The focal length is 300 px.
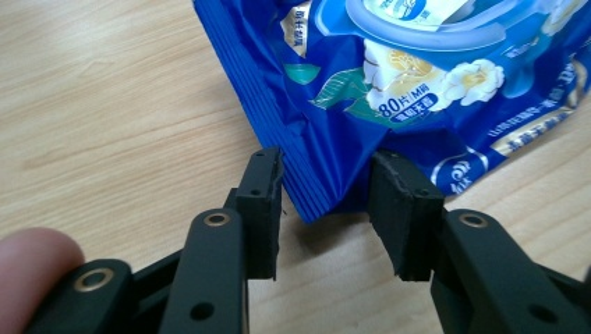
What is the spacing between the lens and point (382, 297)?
0.341 ft

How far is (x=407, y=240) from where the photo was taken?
2.94 inches

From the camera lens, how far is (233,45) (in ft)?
0.437

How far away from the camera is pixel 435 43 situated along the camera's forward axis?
0.119m

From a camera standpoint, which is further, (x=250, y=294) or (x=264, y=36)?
(x=264, y=36)

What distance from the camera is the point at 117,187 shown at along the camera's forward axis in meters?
0.139

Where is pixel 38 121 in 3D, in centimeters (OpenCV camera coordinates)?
(-14.3, -2.5, 16.6)

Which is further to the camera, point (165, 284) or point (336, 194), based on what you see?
point (336, 194)

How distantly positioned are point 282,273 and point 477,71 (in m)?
0.108

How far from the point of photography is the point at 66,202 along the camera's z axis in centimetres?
13.8

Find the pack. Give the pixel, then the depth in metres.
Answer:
(328, 181), 0.094 metres

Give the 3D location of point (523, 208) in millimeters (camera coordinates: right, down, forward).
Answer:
(86, 15, 113)

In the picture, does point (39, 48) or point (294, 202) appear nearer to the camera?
point (294, 202)

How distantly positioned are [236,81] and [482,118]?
0.328ft

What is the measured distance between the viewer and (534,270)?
5.3cm

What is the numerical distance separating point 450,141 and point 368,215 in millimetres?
43

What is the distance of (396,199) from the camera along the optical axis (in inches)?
3.11

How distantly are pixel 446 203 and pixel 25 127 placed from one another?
216 mm
